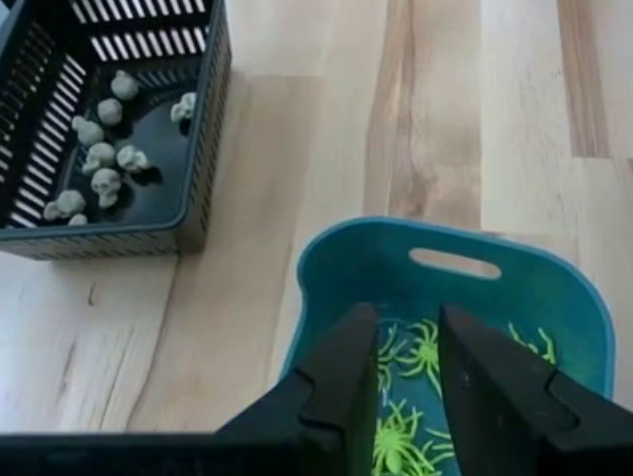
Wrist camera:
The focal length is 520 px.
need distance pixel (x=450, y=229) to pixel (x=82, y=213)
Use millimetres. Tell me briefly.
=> Straight line: 192 mm.
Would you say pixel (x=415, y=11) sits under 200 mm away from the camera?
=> no
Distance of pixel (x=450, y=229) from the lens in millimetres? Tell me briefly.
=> Estimated at 172 mm.
